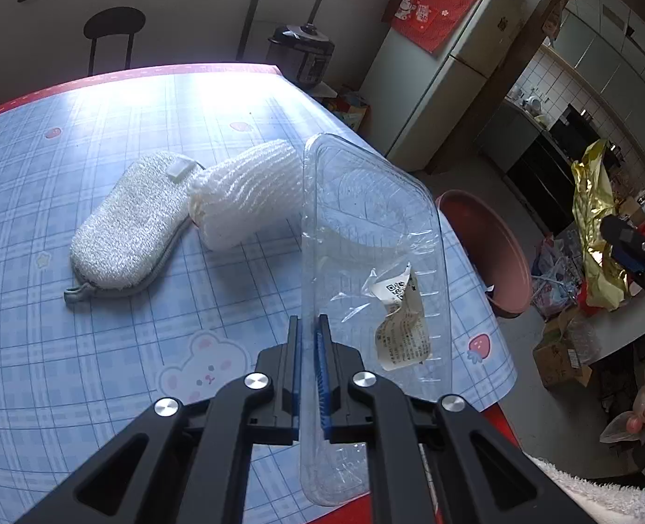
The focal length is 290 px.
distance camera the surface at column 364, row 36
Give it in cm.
130.2 cm
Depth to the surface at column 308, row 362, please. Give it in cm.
10.7 cm
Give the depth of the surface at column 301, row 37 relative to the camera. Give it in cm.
85.5 cm
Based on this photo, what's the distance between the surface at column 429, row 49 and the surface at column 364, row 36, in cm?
46.5 cm
